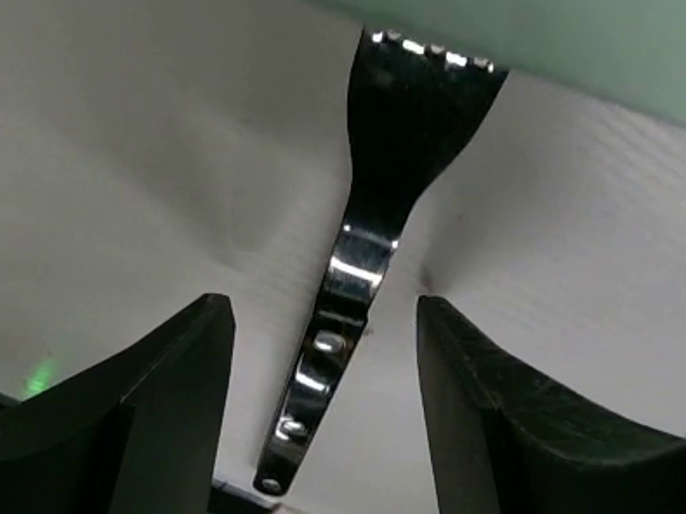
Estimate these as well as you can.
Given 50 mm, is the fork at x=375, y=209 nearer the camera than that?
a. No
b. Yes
a
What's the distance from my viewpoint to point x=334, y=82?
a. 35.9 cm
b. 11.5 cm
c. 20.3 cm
b
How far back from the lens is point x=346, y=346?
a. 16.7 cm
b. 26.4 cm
a
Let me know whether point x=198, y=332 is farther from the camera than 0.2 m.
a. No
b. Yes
a
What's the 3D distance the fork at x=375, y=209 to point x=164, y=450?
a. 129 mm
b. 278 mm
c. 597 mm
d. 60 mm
d
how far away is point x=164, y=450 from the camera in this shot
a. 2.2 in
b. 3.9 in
b
